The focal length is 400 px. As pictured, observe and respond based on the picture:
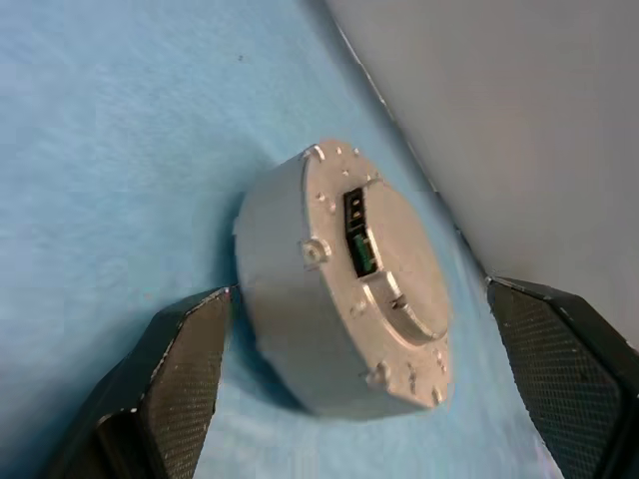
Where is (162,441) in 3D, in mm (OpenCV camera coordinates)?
(-26, 33, 64)

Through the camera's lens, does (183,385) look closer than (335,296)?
Yes

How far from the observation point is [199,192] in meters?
0.13

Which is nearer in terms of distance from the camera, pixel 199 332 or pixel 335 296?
pixel 199 332

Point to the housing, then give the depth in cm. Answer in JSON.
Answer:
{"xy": [291, 289], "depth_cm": 11.0}

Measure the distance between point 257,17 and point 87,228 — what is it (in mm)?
187

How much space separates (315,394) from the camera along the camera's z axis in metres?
0.12

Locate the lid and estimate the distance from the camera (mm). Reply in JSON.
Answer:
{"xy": [394, 270], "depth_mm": 122}

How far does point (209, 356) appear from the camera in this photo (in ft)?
0.28

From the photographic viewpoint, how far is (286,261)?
0.11 m

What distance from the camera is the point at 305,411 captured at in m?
0.14

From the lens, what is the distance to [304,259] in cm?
10.8

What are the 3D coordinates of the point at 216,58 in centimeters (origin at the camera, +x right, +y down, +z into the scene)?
(-4.6, -8.2, 17.4)

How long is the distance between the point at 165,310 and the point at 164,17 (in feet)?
0.42

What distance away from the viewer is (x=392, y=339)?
119mm

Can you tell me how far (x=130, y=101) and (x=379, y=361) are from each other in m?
0.11

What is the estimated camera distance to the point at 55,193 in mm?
93

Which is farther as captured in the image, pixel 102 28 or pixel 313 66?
pixel 313 66
